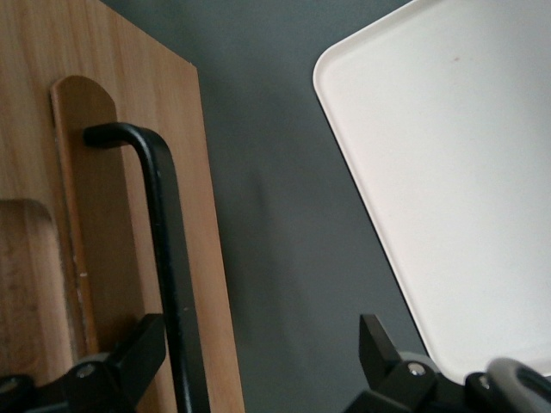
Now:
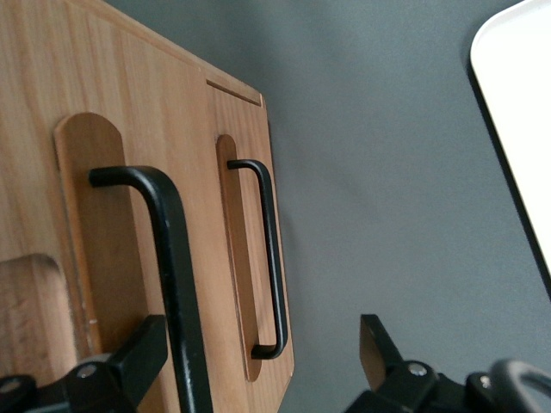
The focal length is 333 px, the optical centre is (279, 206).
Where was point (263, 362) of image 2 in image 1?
hidden
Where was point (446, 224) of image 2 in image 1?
[311, 231]
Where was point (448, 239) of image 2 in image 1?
[314, 246]
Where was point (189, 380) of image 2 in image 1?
moved
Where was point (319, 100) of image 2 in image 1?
hidden
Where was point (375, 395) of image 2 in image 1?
on the gripper
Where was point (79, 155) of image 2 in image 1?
moved
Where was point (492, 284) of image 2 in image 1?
[354, 286]
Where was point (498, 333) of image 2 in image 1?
hidden
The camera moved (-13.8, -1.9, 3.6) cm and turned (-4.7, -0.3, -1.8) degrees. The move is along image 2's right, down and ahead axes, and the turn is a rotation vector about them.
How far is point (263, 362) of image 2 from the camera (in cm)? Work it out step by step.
Same point in image 1: hidden, so can't triangulate
Depth ≈ 29.1 cm
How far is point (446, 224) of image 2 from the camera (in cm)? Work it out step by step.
Same point in image 1: (311, 231)
Lens distortion: small
With the camera's turn undone = (311, 231) rotated by (4.7, 0.3, 1.8) degrees = (312, 205)
Disparity in x = 312 - 446 = -134 px
Pixels from centre = 312 - 279 = 33 px
Depth = (focal length × move right - pixels from centre × move ahead) / disparity = (333 × (-13.8) - 33 × 3.6) / (-134) = (-4595.4 - 118.8) / (-134) = -4714.2 / (-134) = 35.2 cm
